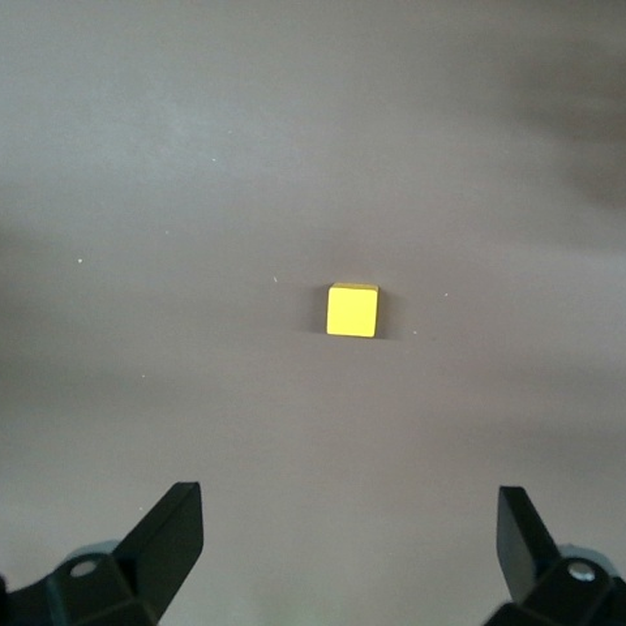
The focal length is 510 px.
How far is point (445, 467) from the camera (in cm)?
60.2
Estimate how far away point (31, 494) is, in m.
0.613
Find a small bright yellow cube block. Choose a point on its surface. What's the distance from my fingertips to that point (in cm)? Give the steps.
Where the fingertips would meet: pixel (354, 498), depth ≈ 16.4 cm
Small bright yellow cube block: pixel (351, 303), depth ≈ 52.1 cm
Forward = object depth - fingertip depth = 52.1 - 16.4 = 35.7 cm
Right of the fingertips ≈ -2.7 cm
Down from the fingertips ≈ -7.2 cm
Distance = √(forward² + right² + down²) = √(35.7² + (-2.7)² + (-7.2)²) = 36.5 cm
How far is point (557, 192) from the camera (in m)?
0.547
